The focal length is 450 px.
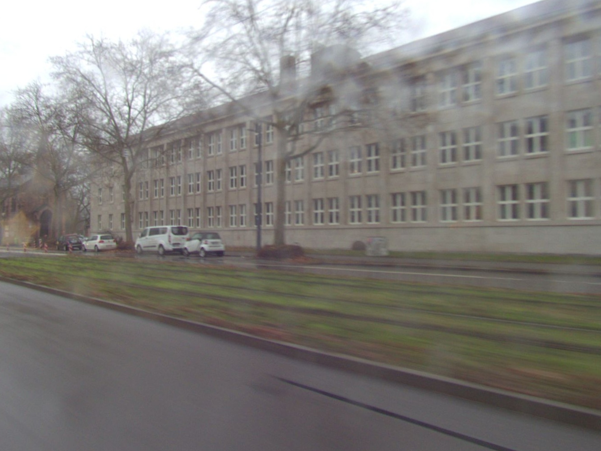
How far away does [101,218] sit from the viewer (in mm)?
57923

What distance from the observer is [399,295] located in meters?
9.57

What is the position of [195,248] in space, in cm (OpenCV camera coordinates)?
(-667, 143, 2769)

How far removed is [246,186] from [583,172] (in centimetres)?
2429

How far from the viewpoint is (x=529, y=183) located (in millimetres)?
26014

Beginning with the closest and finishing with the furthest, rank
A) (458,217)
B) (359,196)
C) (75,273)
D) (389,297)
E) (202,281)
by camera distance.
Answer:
(389,297), (202,281), (75,273), (458,217), (359,196)

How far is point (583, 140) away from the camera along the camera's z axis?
24696 millimetres

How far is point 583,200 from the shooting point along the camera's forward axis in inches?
967

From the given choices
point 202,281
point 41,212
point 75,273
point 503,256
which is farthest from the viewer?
point 41,212

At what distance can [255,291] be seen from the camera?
9.88 meters

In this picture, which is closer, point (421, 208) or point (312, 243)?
point (421, 208)

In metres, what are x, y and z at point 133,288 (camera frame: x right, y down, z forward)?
(-3.77, 1.40, 9.72)

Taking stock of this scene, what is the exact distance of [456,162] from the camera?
28.6 metres

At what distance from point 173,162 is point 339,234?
17.0 metres

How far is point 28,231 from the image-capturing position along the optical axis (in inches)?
2902

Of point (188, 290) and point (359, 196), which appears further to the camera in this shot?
point (359, 196)

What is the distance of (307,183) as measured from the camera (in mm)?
35241

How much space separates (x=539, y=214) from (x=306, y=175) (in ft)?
51.7

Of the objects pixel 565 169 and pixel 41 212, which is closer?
pixel 565 169

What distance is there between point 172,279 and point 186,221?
34.6m

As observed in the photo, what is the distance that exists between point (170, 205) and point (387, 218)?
1031 inches

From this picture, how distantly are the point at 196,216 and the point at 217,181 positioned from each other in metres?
4.58

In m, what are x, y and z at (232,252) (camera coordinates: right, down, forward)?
(-5.11, 1.94, 33.14)
